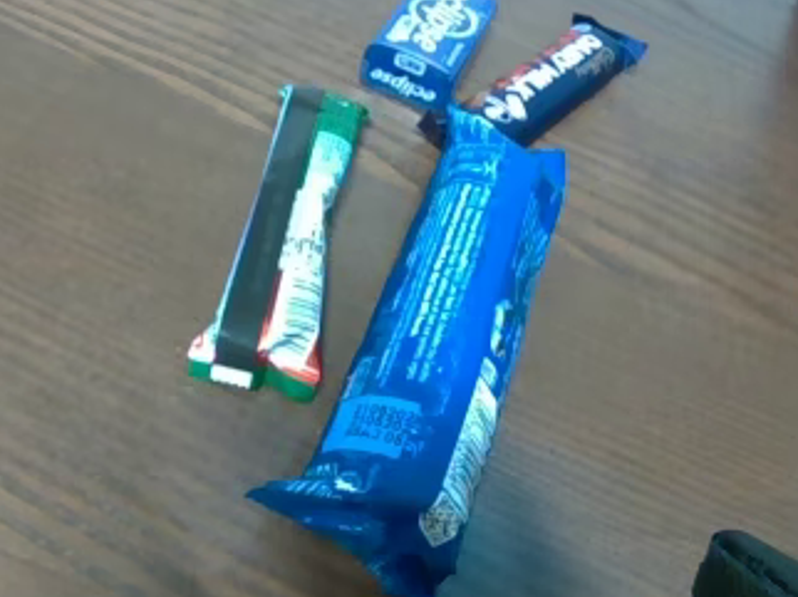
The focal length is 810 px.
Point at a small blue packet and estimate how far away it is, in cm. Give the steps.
Position in the image: (425, 43)
Endpoints: (390, 20), (467, 59)
Span in the image = √((467 - 390)² + (59 - 20)²) = 86 px
True span ≈ 3.7 cm
Depth = focal length · true span / span in the image = 810 · 3.7 / 86 = 34.8 cm
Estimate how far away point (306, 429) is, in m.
0.240
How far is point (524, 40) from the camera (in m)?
0.400
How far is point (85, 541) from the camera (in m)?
0.208
